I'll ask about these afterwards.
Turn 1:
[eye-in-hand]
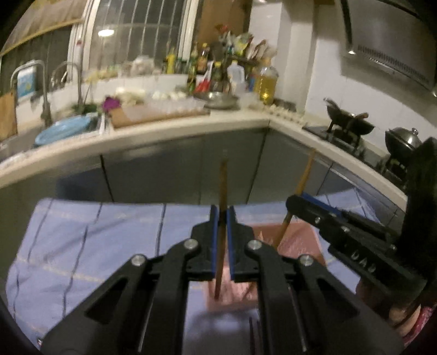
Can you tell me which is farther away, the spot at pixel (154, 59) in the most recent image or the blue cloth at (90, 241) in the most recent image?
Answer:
the spot at pixel (154, 59) in the most recent image
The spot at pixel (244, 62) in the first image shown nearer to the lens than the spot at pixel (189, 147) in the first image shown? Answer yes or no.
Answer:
no
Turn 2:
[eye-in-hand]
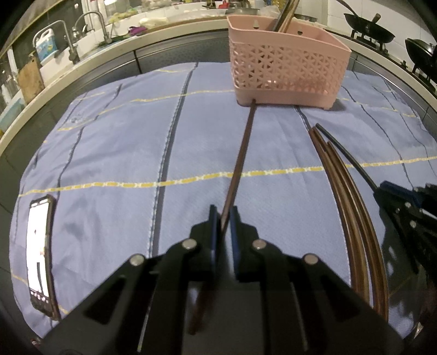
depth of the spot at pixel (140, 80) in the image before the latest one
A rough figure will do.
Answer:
772 mm
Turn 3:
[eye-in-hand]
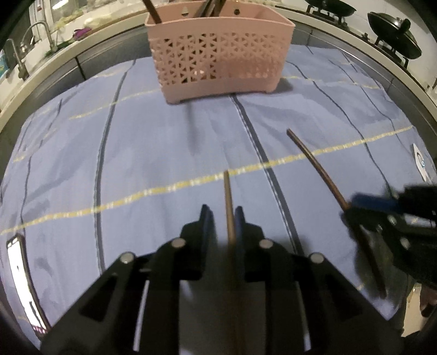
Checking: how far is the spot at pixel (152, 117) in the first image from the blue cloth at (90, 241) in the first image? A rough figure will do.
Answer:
431 mm
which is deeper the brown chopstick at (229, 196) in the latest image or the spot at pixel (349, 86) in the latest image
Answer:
the spot at pixel (349, 86) in the latest image
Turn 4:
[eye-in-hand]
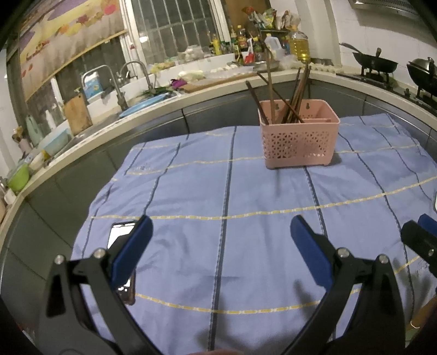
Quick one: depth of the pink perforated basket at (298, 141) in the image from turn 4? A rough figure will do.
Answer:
294 mm
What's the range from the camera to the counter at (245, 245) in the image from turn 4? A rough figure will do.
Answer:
231 mm
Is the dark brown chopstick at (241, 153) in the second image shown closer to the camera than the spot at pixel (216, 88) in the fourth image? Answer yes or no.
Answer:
yes
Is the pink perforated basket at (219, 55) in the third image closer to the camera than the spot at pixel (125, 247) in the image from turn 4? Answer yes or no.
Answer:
no
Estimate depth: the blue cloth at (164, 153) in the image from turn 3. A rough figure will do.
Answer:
152 mm
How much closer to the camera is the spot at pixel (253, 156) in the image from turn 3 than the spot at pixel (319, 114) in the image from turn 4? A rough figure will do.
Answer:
176 mm
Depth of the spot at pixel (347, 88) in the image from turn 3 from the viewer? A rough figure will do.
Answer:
243 mm
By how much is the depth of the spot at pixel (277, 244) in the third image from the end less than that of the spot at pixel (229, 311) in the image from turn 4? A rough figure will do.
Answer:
51 mm
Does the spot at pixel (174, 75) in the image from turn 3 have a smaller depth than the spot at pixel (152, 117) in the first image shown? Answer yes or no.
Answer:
yes
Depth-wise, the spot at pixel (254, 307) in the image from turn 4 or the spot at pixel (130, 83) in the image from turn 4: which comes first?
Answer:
the spot at pixel (254, 307) in the image from turn 4
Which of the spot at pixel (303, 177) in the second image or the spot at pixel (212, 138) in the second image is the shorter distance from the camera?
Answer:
the spot at pixel (303, 177) in the second image
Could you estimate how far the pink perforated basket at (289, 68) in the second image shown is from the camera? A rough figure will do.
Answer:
163 mm
